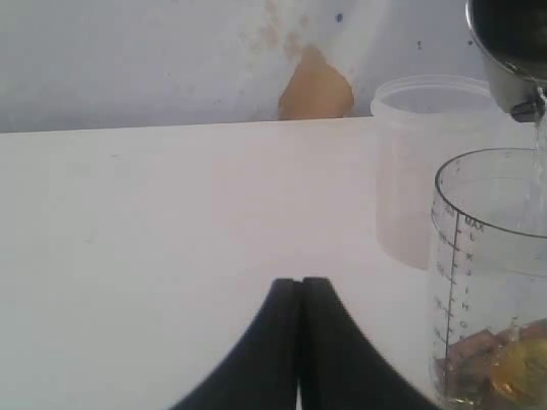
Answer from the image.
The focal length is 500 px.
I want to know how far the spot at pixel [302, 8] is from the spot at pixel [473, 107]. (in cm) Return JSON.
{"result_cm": 33.1}
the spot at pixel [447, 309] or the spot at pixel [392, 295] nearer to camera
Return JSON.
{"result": "spot at pixel [447, 309]"}
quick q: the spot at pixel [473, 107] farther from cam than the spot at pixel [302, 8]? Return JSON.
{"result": false}
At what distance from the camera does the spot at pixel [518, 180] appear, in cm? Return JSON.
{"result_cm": 26.2}
